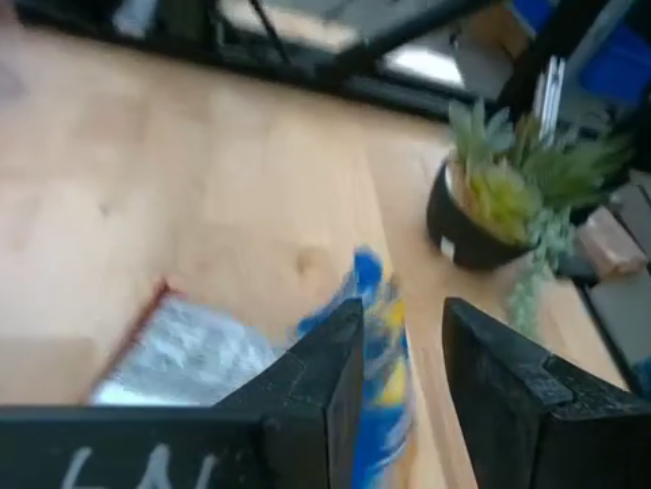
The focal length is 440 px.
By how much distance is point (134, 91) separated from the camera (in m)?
0.376

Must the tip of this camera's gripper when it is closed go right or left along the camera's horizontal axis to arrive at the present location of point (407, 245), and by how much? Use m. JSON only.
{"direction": "right", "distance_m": 0.047}

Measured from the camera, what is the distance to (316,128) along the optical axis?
0.417 meters

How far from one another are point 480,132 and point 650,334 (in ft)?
5.890

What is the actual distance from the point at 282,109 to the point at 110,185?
6.98 inches

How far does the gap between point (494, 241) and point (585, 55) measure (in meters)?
2.072

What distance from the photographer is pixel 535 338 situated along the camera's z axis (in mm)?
314

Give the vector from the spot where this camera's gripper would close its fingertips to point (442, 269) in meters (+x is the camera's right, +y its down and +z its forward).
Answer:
(0.074, 0.000, 0.238)

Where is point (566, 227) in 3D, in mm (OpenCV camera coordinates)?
(187, -13, 325)

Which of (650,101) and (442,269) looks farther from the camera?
(650,101)

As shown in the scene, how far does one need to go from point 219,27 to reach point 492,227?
12.63 inches

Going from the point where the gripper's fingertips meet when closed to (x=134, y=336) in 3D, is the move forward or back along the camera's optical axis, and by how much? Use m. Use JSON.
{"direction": "forward", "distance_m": 0.111}

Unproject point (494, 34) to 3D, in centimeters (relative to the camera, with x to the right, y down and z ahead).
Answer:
(114.3, -142.0, 287.9)

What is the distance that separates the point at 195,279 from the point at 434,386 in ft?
0.540

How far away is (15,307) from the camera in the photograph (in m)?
0.239

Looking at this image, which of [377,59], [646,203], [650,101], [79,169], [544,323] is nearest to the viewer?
[79,169]

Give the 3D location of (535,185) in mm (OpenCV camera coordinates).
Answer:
(157, -44, 316)

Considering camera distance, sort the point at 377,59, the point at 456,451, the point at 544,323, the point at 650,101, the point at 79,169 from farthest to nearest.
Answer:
the point at 650,101, the point at 377,59, the point at 544,323, the point at 79,169, the point at 456,451

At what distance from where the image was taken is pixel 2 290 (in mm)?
243

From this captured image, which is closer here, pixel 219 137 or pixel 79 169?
pixel 79 169

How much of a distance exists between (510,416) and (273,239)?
260 mm

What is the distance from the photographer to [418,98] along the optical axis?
1.591ft

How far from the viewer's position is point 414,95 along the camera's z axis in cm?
48.6

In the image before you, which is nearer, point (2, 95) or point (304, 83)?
point (2, 95)

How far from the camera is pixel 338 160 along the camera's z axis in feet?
1.297

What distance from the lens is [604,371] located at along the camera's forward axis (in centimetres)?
32.5

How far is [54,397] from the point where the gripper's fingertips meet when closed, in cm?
19.1
